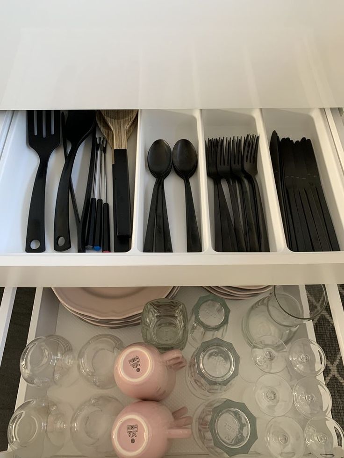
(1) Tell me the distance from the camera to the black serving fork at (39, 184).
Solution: 956 mm.
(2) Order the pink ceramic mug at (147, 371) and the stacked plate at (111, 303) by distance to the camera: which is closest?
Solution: The pink ceramic mug.
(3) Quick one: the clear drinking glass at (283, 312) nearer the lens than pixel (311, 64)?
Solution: No.
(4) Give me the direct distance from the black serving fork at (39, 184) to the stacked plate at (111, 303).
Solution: 256 mm.
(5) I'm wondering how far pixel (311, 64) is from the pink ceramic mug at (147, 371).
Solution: 527 mm.
